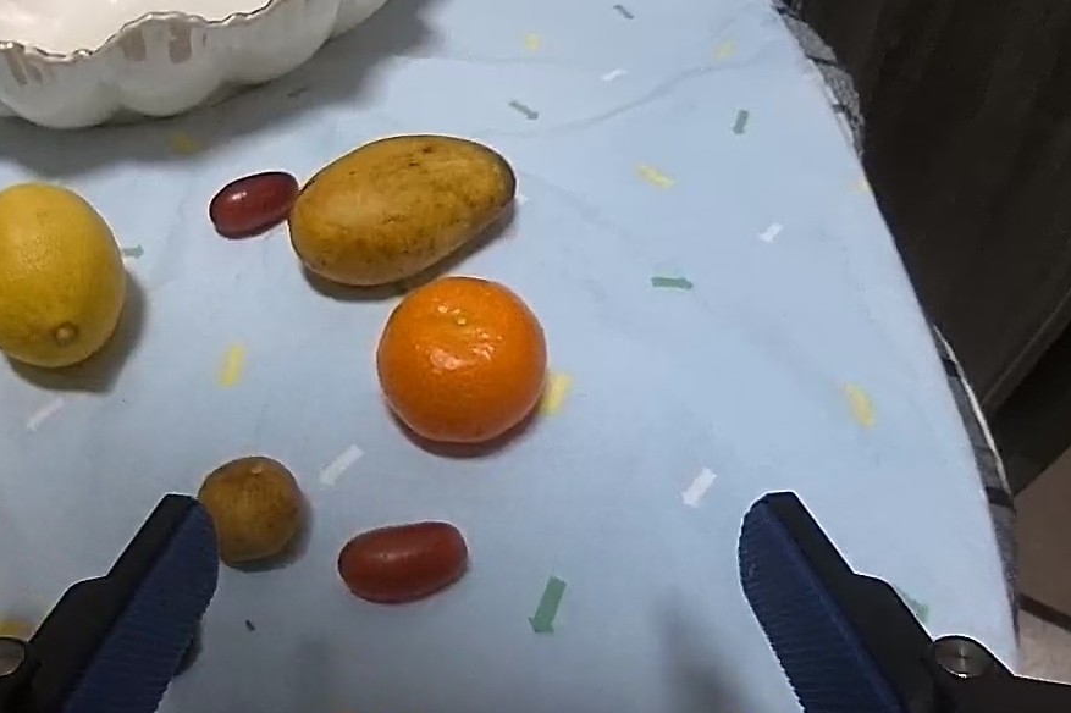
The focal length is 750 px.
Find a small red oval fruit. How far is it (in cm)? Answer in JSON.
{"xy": [388, 563], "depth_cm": 16.6}
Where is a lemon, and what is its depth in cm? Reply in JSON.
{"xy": [42, 271], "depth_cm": 18.5}
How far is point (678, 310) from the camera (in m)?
0.23
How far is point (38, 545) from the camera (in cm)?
17.1
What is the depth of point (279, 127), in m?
0.30
